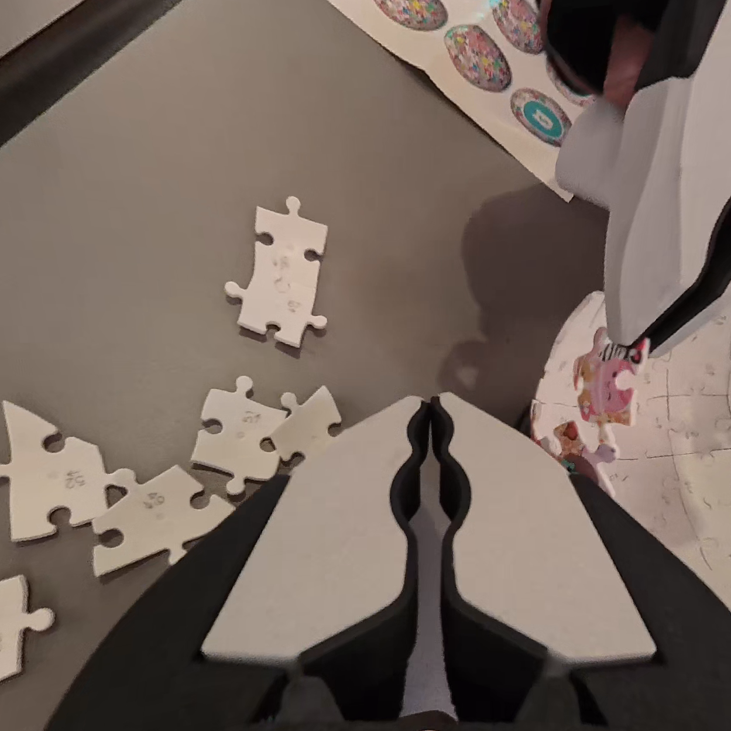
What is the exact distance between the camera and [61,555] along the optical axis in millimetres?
145

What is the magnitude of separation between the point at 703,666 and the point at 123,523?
152 mm

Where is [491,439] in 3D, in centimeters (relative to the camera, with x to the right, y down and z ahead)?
(2.9, 1.7, 10.1)

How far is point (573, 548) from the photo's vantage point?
7.0 centimetres

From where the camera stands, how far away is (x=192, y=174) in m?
0.215

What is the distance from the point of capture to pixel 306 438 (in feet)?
0.572

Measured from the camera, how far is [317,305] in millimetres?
203

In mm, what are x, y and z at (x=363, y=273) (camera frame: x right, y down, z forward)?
(2, -37, 215)

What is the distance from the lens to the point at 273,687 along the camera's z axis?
0.056 metres

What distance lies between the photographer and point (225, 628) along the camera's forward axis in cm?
6.5

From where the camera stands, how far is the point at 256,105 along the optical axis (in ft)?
0.789

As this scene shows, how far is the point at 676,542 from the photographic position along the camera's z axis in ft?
0.567

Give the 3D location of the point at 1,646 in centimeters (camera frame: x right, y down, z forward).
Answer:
(-9.4, 7.6, 13.0)

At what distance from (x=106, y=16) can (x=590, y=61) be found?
0.680ft
